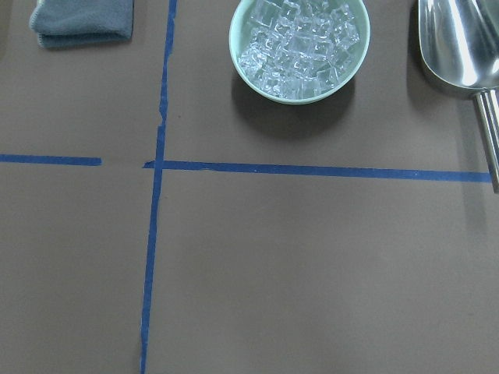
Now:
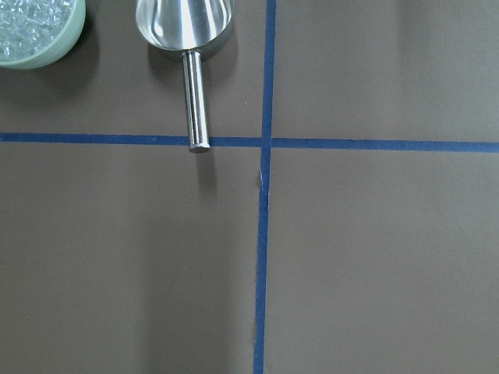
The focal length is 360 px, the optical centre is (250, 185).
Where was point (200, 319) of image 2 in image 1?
[472, 361]
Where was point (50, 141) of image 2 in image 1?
[305, 173]
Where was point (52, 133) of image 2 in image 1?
[308, 166]
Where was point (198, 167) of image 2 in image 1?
[465, 204]
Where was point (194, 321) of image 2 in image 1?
[465, 362]
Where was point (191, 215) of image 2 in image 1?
[459, 253]
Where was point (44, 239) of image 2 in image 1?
[301, 271]
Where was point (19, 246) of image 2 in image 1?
[275, 277]
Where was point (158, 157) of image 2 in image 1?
[421, 192]
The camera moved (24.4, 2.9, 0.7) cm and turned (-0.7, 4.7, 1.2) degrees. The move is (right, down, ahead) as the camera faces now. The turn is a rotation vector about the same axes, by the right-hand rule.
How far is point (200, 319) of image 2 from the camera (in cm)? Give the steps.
Same point in image 1: (472, 361)
Lens distortion: small
With the camera's turn undone = (472, 361) rotated by (0.7, -4.7, -1.2) degrees = (435, 344)
Shift in x = 435 - 200 = 235 px
Pixels from centre = 435 - 250 = 185 px
Depth = (focal length * move right - pixels from centre * move ahead) / shift = (360 * 24.4 - 185 * 0.7) / 235 = (8784 - 129.5) / 235 = 8654.5 / 235 = 36.8 cm
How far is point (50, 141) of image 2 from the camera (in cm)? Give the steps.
Same point in image 1: (305, 173)
Lens distortion: small
With the camera's turn undone = (305, 173) rotated by (0.7, -4.7, -1.2) degrees = (275, 168)
Shift in x = 275 - 50 = 225 px
Pixels from centre = 275 - 250 = 25 px
Depth = (focal length * move right - pixels from centre * move ahead) / shift = (360 * 24.4 - 25 * 0.7) / 225 = (8784 - 17.5) / 225 = 8766.5 / 225 = 39.0 cm
